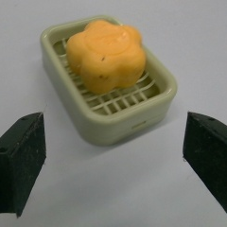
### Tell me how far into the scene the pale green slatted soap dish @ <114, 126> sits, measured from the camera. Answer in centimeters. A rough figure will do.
15

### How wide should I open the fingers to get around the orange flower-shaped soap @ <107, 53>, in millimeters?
59

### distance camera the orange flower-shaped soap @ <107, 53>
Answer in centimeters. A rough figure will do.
15

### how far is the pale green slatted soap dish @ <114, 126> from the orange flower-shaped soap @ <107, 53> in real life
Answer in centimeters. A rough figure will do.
5

